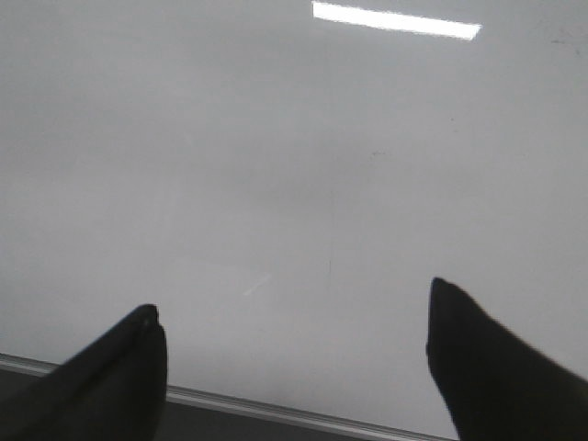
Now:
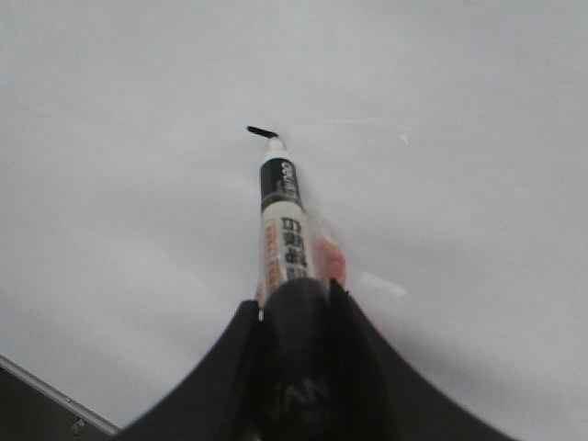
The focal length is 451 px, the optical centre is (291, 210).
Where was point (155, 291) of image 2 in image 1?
[16, 163]
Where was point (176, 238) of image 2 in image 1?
[28, 103]
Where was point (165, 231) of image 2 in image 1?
[18, 99]
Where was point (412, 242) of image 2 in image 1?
[187, 47]
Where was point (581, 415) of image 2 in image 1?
[310, 140]
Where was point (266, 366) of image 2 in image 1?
on the gripper
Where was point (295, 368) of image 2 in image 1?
on the gripper
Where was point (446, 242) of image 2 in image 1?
[206, 40]
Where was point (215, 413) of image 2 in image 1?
on the gripper
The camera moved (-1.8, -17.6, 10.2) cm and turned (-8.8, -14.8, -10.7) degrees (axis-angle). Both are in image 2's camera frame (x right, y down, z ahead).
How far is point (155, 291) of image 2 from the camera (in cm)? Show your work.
In image 1: (16, 163)
Lens distortion: small
Without the rotation = (16, 163) rotated by (8.8, 14.8, 10.7) degrees = (168, 64)
Shift in y = 64 − 291 = -227 px
Pixels from centre = 64 − 210 = -146 px
Depth = (focal length × move down − pixels from centre × move ahead) / shift = (451 × (-17.6) − (-146) × 10.2) / (-227) = (-7937.6 − (-1489.2)) / (-227) = -6448.4 / (-227) = 28.4 cm
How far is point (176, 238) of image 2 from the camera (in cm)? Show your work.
In image 1: (28, 103)
Lens distortion: small
Without the rotation = (28, 103) rotated by (8.8, 14.8, 10.7) degrees = (185, 7)
Shift in y = 7 − 238 = -231 px
Pixels from centre = 7 − 210 = -203 px
Depth = (focal length × move down − pixels from centre × move ahead) / shift = (451 × (-17.6) − (-203) × 10.2) / (-231) = (-7937.6 − (-2070.6)) / (-231) = -5867 / (-231) = 25.4 cm
